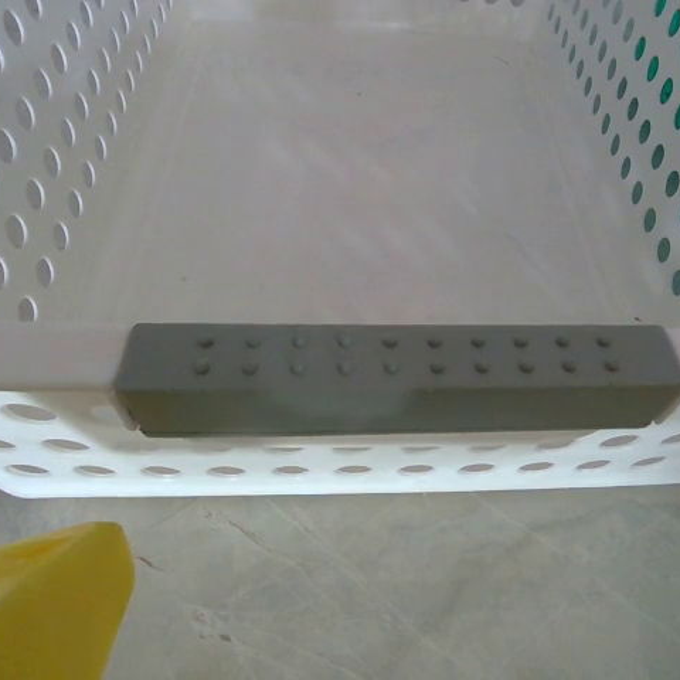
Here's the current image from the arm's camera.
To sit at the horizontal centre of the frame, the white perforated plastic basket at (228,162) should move right.
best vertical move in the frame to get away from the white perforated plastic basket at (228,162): down
